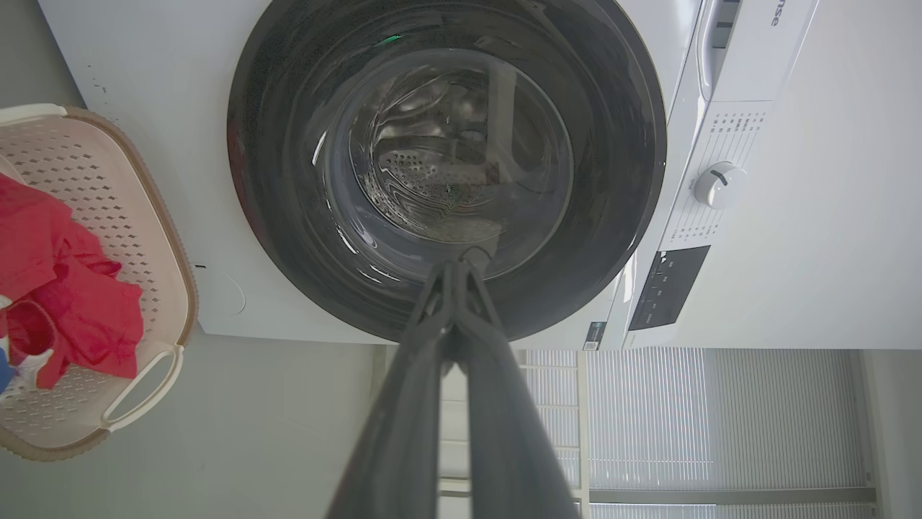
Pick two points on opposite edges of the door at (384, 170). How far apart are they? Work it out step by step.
Actual size: about 49.6 cm
Opposite edges: (231, 170), (663, 170)
Apparent size = 663 - 231 = 432 px
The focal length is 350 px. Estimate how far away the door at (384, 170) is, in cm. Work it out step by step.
Depth = focal length * actual size / apparent size = 350 * 49.6 / 432 = 40.2 cm
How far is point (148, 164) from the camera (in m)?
0.456
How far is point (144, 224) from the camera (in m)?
0.413
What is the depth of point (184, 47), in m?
0.376
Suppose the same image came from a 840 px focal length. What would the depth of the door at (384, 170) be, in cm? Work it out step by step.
Depth = focal length * actual size / apparent size = 840 * 49.6 / 432 = 96.4 cm
